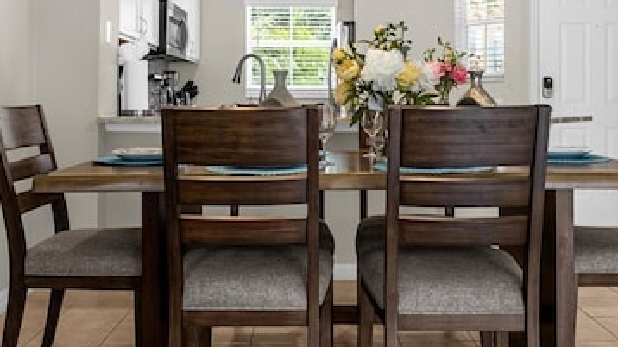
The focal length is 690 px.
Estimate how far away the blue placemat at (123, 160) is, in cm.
206.4
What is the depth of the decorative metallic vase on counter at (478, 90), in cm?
238.7
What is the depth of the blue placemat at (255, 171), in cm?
180.0
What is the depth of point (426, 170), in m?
1.819
